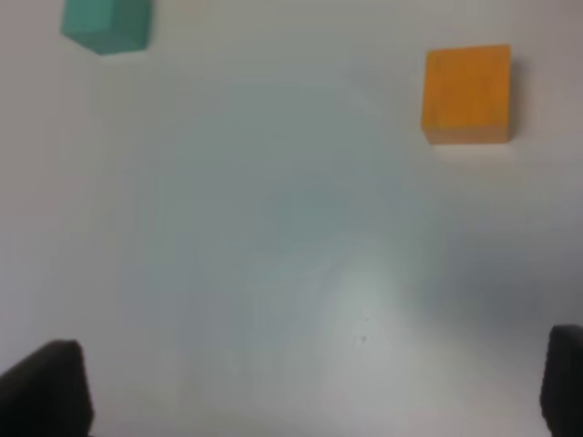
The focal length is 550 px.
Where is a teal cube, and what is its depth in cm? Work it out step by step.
Pixel: (106, 26)
Endpoints: (62, 27), (149, 27)
Span in the image = 149 - 62 = 87 px
Real span ≈ 5.8 cm
Depth = focal length × real span / span in the image = 550 × 5.8 / 87 = 36.7 cm
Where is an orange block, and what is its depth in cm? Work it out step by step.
Pixel: (466, 100)
Endpoints: (466, 48), (466, 143)
Span in the image = 143 - 48 = 95 px
Real span ≈ 4.9 cm
Depth = focal length × real span / span in the image = 550 × 4.9 / 95 = 28.4 cm
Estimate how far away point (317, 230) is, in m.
0.328
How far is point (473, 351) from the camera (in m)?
0.291
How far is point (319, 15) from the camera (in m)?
0.347
